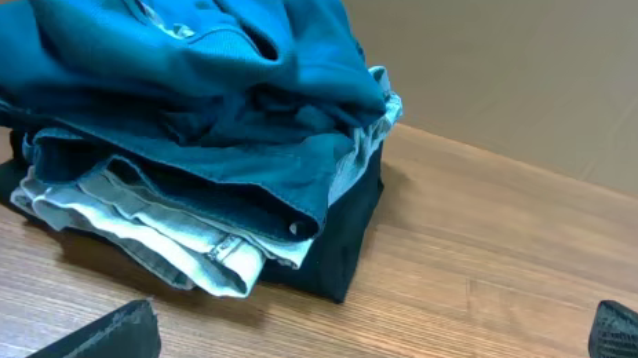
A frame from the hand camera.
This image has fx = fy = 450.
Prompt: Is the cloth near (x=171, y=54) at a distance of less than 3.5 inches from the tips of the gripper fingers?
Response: no

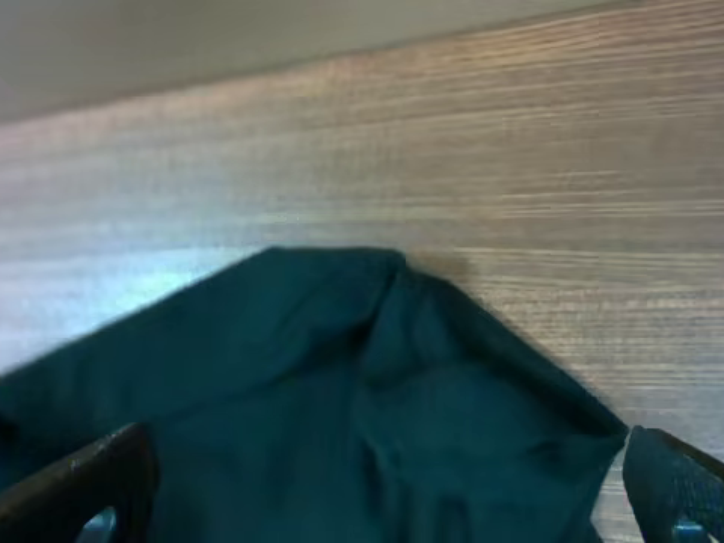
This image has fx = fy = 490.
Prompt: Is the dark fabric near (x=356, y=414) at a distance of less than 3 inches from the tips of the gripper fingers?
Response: no

